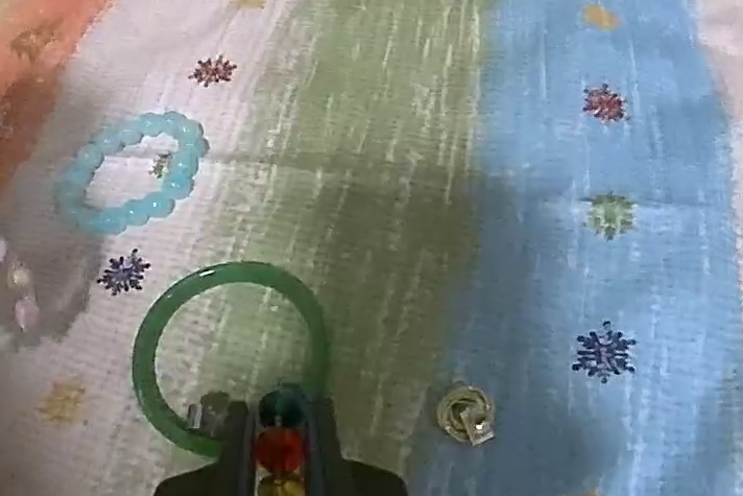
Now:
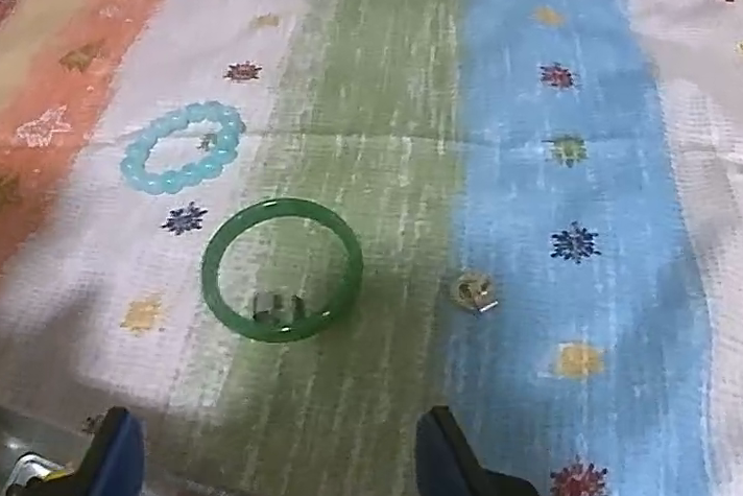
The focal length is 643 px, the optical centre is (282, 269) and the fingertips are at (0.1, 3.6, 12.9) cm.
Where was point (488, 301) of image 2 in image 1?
[482, 431]
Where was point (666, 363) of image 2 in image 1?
out of view
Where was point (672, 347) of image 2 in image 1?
out of view
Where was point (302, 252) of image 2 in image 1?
[256, 337]
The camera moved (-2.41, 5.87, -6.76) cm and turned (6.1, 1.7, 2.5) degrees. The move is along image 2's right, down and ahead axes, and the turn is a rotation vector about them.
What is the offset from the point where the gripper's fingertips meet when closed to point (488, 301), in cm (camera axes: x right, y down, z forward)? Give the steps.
Match in image 1: (482, 431)
Lens distortion: small
With the camera's turn undone = (482, 431) rotated by (-6.1, -1.7, -2.5) degrees = (476, 495)
Shift in y = 495 - 301 = 194 px
Pixels from centre = 495 - 269 = 226 px
Depth = (focal length · move down - pixels from centre · move ahead) / shift = (643 · 5.87 - 226 · (-6.76)) / 194 = (3774.41 - (-1527.76)) / 194 = 5302.17 / 194 = 27.3 cm
Right of the camera ≈ 9.0 cm
Down from the camera ≈ 1.4 cm
From the fingertips = (right, down, depth) - fingertips = (9.0, 1.4, 27.3) - (0.1, 3.6, 12.9) = (8.9, -2.2, 14.4) cm
Between the fingers? no
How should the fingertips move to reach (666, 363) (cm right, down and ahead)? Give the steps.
Match in image 1: out of view, so can't triangulate
Estimated depth ≈ 22.3 cm
Right of the camera ≈ 15.4 cm
Down from the camera ≈ 3.8 cm
From the fingertips = (right, down, depth) - fingertips = (15.4, 3.8, 22.3) - (0.1, 3.6, 12.9) = (15.3, 0.2, 9.4) cm
Between the fingers? no
